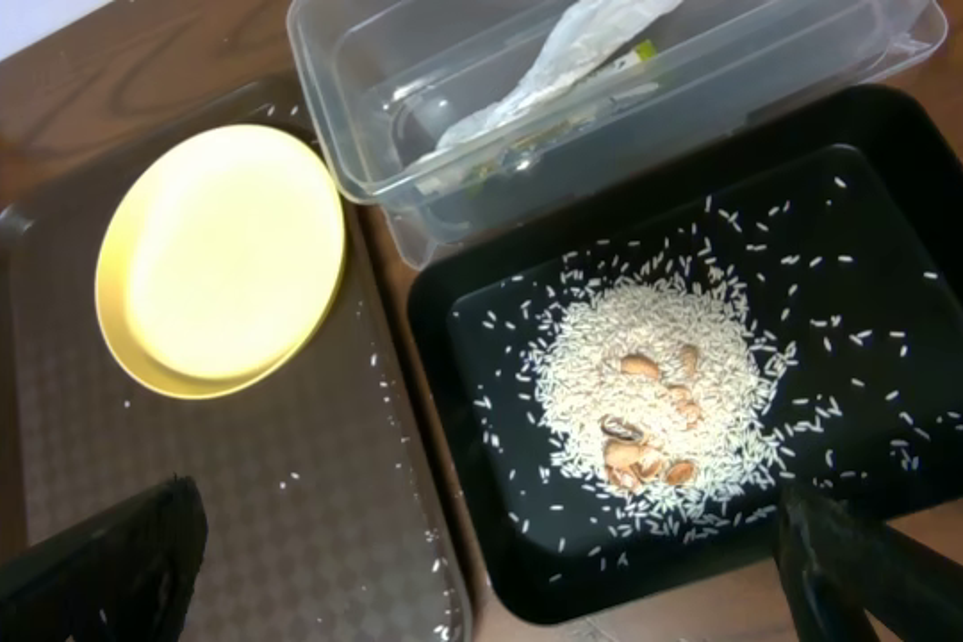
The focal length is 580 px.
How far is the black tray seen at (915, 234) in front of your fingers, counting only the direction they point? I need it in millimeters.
212 millimeters.
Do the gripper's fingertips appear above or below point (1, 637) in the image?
Above.
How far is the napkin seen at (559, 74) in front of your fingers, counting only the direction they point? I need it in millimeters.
275 millimeters.
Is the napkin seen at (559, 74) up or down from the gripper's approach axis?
Up.
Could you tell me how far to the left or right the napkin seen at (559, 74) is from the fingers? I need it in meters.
0.041 meters to the right.
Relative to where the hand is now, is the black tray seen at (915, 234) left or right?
Right.
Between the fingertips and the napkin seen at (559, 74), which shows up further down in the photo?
The fingertips.
